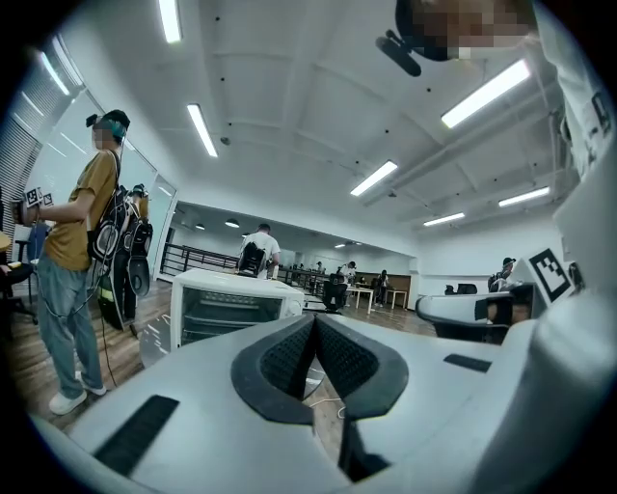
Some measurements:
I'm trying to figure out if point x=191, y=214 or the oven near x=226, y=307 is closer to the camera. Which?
The oven near x=226, y=307.

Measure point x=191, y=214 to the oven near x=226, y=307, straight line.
About 4302mm.

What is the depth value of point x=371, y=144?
About 2535mm.

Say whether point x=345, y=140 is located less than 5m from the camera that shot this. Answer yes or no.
Yes.

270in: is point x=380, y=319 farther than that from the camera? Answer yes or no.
No.

